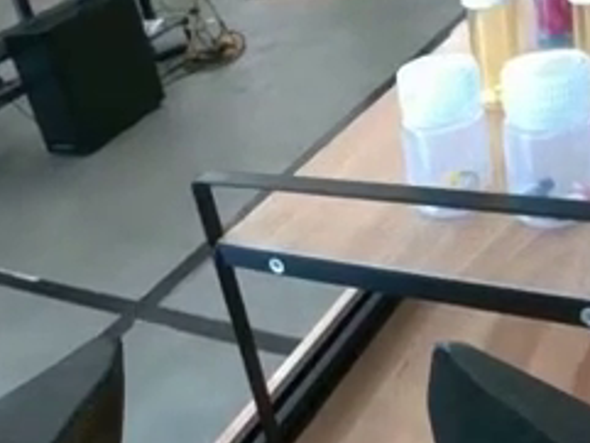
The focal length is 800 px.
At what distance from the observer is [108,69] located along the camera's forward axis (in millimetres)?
3216

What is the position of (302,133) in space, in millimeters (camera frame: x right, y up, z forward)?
(18, 315, 2873)

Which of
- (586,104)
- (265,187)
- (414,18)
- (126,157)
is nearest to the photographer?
(586,104)

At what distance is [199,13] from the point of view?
4168mm

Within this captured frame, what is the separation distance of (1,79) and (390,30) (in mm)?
1794

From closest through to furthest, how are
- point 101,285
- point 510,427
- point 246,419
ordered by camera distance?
1. point 510,427
2. point 246,419
3. point 101,285

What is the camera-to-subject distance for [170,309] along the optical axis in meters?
2.133

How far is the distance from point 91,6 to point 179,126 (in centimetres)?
59.0

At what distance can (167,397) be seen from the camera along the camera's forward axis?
1.817 metres

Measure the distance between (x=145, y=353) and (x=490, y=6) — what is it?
5.624 ft

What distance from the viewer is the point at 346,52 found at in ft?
11.543

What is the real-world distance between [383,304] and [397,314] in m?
0.012

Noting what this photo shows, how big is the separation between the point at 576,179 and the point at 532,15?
0.252 metres

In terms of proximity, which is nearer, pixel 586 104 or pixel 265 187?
pixel 586 104

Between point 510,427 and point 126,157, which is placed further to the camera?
point 126,157

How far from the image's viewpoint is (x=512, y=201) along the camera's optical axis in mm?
286

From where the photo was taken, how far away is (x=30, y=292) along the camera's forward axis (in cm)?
234.6

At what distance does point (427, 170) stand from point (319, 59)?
128.44 inches

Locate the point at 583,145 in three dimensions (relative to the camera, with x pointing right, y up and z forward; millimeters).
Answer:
(106, 28, 305)

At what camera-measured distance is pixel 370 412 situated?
447mm

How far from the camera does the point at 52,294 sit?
2304 mm

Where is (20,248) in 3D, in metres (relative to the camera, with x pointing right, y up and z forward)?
(-0.936, -0.091, 2.625)

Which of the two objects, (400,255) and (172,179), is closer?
(400,255)
